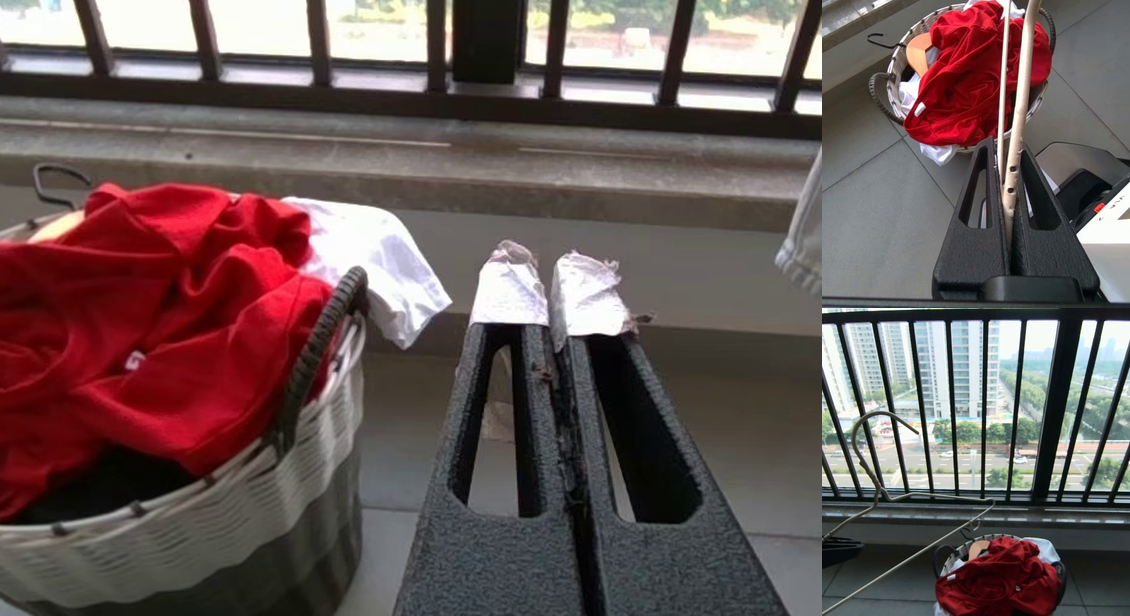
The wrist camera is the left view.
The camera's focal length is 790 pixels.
Q: How far from the camera would you say pixel 1,583 is in mm? A rough figure will do.
A: 534
Q: Pixel 476,225 to the basket seen at 181,535, how far in mm? A rough figure will do.
A: 498
Q: distance camera the basket seen at 181,535
Measure in mm. A rough figure will do.
A: 513
